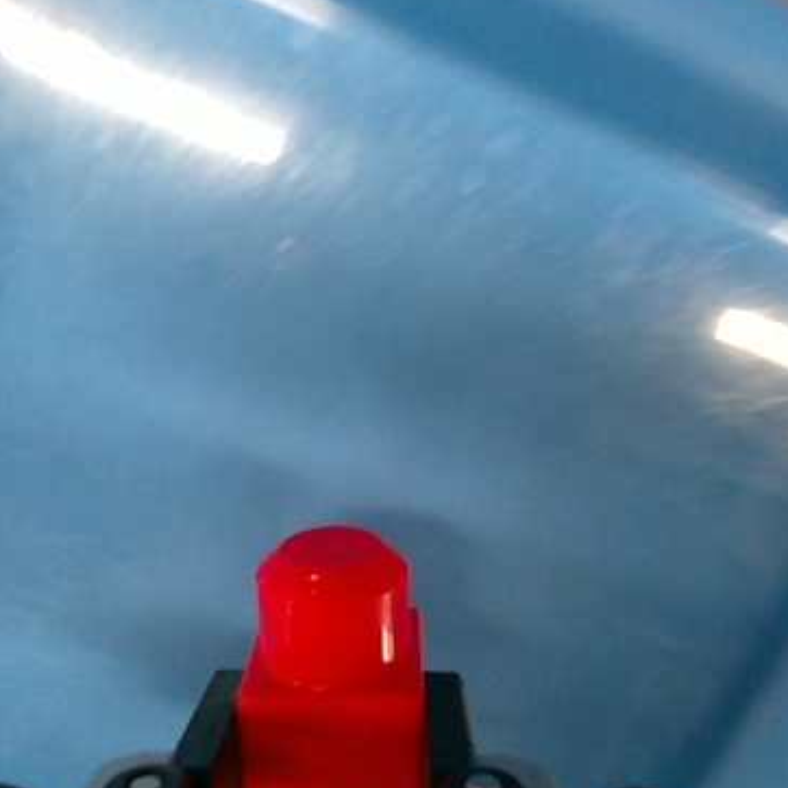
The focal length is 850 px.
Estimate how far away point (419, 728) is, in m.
0.135
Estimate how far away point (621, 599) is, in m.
0.184
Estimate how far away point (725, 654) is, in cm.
18.9
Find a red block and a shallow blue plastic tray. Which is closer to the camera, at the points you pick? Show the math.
Red block: at (329, 704), depth: about 13.5 cm
Shallow blue plastic tray: at (142, 242), depth: about 16.0 cm
Depths: 13.5 < 16.0
Closer: red block
